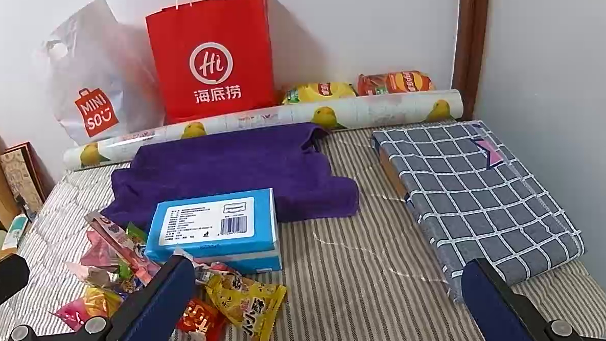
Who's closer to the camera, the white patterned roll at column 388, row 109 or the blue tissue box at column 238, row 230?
The blue tissue box
